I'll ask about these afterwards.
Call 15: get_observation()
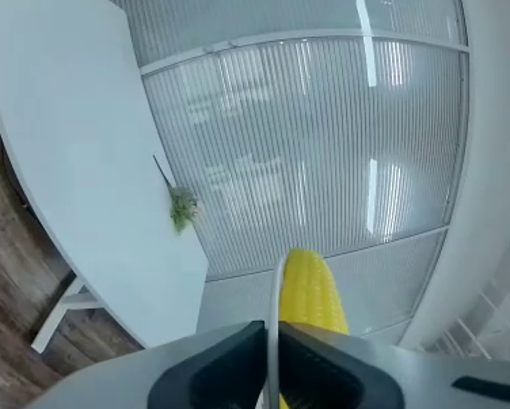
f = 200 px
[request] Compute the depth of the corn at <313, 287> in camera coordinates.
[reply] 0.119 m
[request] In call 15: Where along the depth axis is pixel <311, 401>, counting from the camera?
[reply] 0.063 m
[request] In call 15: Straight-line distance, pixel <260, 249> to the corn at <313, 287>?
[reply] 0.968 m
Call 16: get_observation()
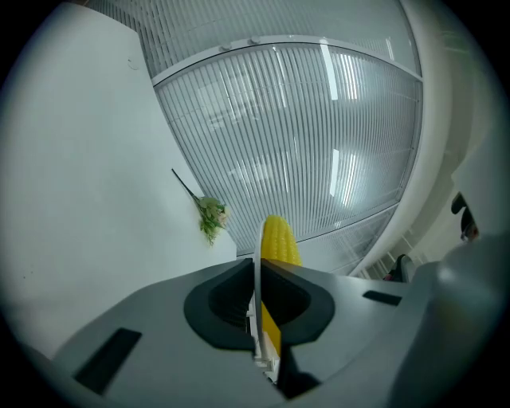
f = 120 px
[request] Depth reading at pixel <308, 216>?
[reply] 0.715 m
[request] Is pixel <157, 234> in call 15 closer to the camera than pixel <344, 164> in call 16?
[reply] Nope
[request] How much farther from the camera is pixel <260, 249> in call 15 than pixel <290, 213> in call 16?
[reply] 0.390 m
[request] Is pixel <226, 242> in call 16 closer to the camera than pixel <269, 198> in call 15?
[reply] Yep
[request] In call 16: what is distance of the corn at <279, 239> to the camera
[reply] 0.124 m
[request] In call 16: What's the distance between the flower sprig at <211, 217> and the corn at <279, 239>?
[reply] 0.385 m
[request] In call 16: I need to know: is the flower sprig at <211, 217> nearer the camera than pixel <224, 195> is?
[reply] Yep
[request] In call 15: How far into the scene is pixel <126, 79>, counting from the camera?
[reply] 0.577 m
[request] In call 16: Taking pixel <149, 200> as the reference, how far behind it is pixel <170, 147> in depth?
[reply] 0.106 m
